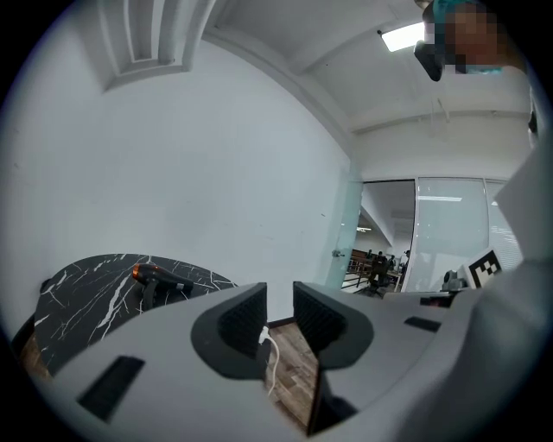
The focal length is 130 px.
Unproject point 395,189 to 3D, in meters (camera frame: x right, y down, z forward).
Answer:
(2.765, -0.723, 2.347)

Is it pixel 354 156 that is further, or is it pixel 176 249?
pixel 354 156

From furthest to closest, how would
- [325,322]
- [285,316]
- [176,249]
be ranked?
[285,316] > [176,249] > [325,322]

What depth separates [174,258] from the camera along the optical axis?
25.71 inches

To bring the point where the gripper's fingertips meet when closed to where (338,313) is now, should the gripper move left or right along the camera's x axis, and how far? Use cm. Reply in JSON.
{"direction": "right", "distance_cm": 2.8}

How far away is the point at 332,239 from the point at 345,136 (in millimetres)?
1633

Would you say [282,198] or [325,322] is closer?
[325,322]

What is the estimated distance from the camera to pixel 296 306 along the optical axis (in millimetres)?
103

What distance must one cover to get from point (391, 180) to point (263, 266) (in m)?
2.07

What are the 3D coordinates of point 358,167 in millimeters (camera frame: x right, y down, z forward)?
(1341, -862, 1833)

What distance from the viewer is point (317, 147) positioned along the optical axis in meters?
1.28

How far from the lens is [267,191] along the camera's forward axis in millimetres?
995

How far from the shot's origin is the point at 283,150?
3.426ft

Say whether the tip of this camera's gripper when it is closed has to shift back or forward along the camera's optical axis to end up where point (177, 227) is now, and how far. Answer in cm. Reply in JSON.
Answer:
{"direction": "forward", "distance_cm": 55.3}

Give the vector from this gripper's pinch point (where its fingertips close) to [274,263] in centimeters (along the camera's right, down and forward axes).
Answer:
(-2.1, 31.9, 97.7)

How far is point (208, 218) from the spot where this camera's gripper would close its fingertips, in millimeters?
793

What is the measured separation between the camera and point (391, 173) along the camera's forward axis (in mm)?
1465

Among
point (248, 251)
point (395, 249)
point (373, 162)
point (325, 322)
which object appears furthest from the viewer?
point (395, 249)

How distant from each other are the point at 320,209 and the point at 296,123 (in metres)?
0.92

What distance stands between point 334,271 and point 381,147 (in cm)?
209.0

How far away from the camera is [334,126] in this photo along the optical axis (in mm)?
1556

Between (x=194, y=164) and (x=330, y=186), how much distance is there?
1.37m

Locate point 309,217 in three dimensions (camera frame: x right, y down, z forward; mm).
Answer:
(341, -35, 1282)

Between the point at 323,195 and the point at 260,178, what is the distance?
0.78 metres

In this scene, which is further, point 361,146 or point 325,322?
point 361,146

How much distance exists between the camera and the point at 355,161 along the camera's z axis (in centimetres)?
179.2

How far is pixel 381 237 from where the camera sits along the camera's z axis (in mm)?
3514
